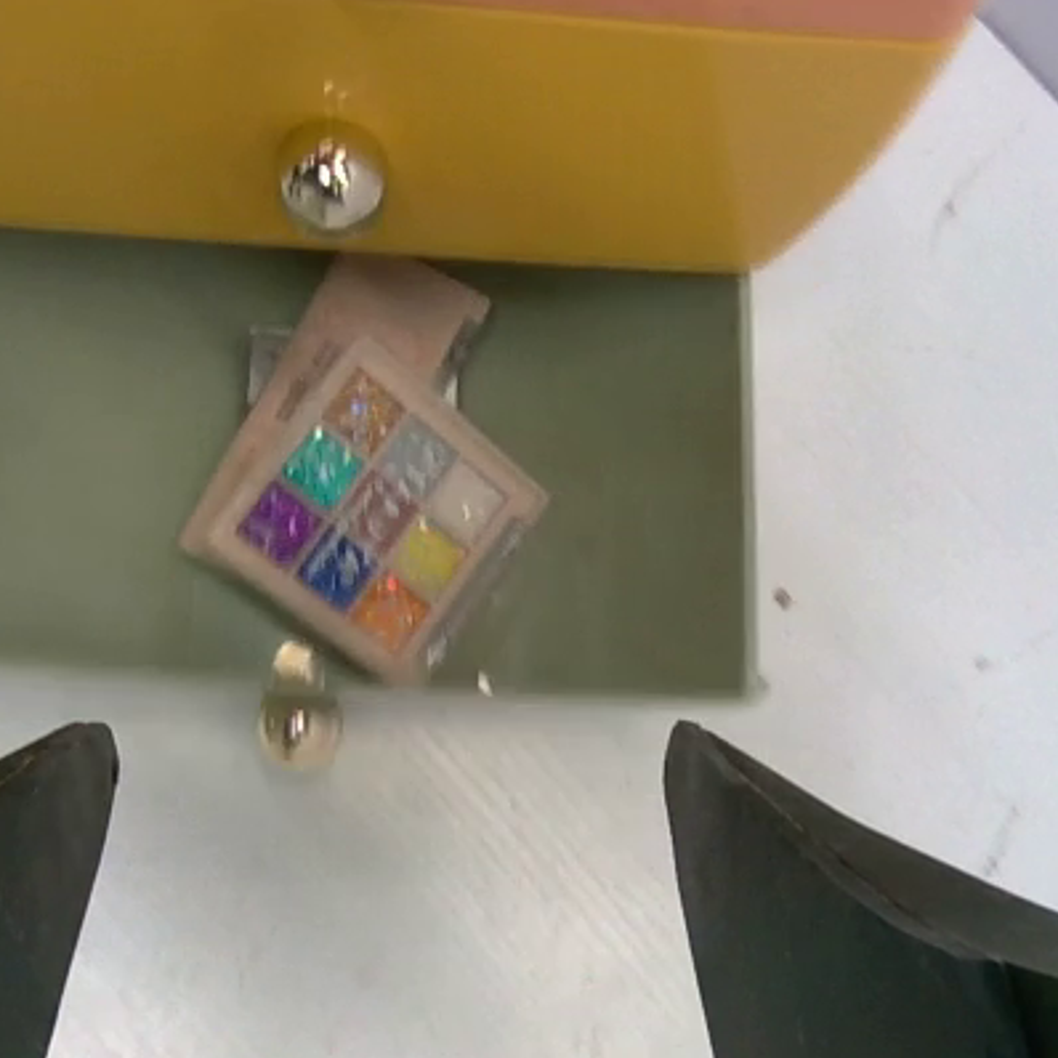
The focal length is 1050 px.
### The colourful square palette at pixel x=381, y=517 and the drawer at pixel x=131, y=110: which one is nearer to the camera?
drawer

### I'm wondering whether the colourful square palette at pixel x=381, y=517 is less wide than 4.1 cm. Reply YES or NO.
NO

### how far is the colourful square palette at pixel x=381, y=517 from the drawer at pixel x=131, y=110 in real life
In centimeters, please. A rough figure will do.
12

